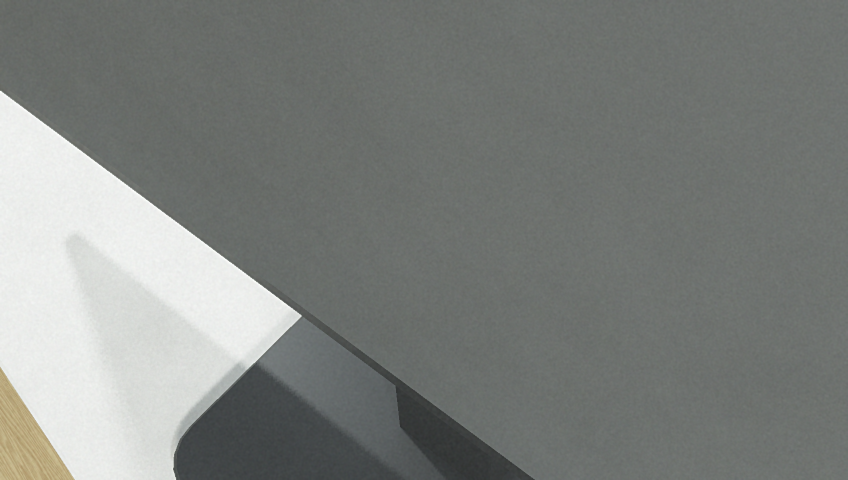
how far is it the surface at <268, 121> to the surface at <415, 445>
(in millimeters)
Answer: approx 217 millimetres
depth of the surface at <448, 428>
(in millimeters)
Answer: About 451 millimetres.
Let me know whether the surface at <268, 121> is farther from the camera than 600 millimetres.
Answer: No.
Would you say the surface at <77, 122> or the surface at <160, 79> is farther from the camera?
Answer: That would be the surface at <77, 122>.
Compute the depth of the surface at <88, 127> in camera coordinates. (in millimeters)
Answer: The camera is 471 millimetres from the surface at <88, 127>.
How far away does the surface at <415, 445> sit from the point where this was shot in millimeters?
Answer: About 492 millimetres.
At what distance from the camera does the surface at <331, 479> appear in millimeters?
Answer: 483 millimetres, roughly.
